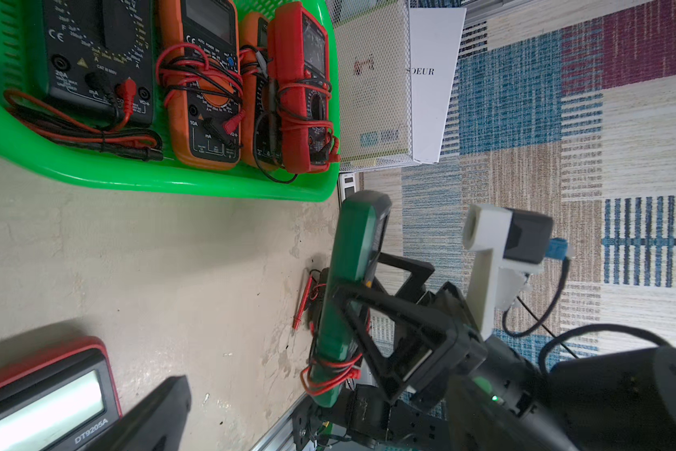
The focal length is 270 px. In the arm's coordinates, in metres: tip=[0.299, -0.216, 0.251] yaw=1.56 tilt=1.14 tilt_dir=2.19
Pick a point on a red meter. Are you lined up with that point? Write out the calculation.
Red meter: at (298, 43)
Going straight down, the gripper lands at: (60, 320)
Gap right in the image ≈ 0.141 m
Gap up in the image ≈ 0.264 m
Image right, in the arm's axes = (cos(yaw), sin(yaw)) = (cos(1.56), sin(1.56)) = (0.011, 1.000)
Image up, in the arm's axes = (-sin(yaw), cos(yaw)) = (-1.000, 0.011)
Move = gap right × image right + gap up × image up = 0.141 × (0.011, 1.000) + 0.264 × (-1.000, 0.011) = (-0.262, 0.144) m
New position = tip + move = (0.299, -0.216) + (-0.262, 0.144) = (0.037, -0.072) m
Distance to move = √((-0.262)² + 0.144²) = 0.299 m
Lined up (within 0.02 m)? 0.299 ≥ 0.02, so no
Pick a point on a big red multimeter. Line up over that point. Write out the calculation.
Big red multimeter: at (23, 420)
Going straight down, the gripper lands at: (60, 320)
Gap right in the image ≈ -0.022 m
Gap up in the image ≈ -0.050 m
Image right, in the arm's axes = (cos(yaw), sin(yaw)) = (cos(1.56), sin(1.56)) = (0.011, 1.000)
Image up, in the arm's axes = (-sin(yaw), cos(yaw)) = (-1.000, 0.011)
Move = gap right × image right + gap up × image up = -0.022 × (0.011, 1.000) + (-0.050) × (-1.000, 0.011) = (0.050, -0.023) m
New position = tip + move = (0.299, -0.216) + (0.050, -0.023) = (0.349, -0.239) m
Distance to move = √(0.050² + (-0.023)²) = 0.055 m
Lined up before moving (within 0.02 m)? 0.055 ≥ 0.02, so no
